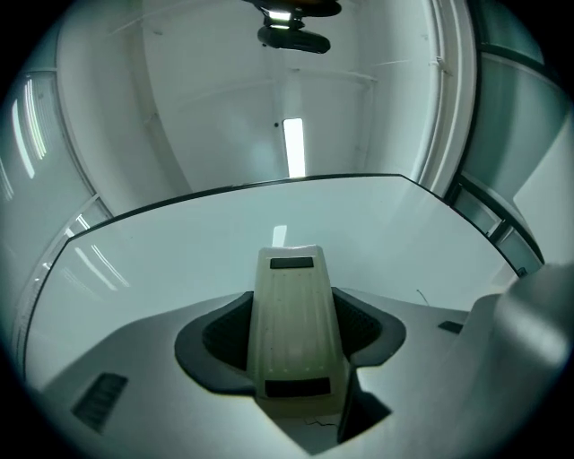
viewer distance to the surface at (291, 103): 1.334 meters
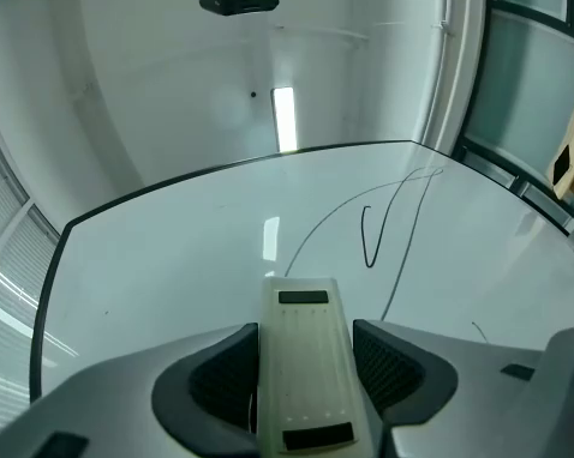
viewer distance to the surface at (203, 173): 0.346 meters
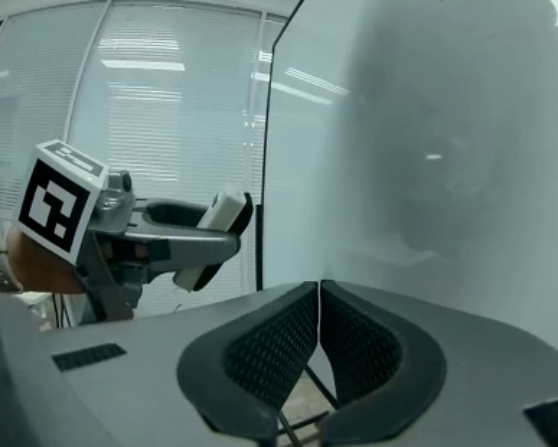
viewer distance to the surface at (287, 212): 0.503 meters
